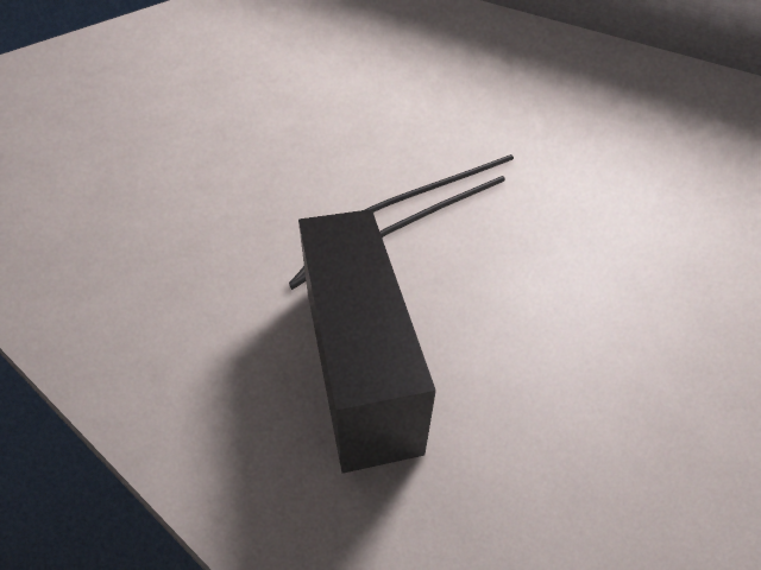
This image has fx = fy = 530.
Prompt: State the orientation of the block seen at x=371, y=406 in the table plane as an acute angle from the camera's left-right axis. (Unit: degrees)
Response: 77°

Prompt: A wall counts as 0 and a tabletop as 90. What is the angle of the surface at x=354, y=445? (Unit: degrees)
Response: 0°

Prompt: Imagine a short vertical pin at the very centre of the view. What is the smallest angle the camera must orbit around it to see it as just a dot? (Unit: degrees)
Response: 43°

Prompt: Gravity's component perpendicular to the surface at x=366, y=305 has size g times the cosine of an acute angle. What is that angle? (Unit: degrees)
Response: 0°

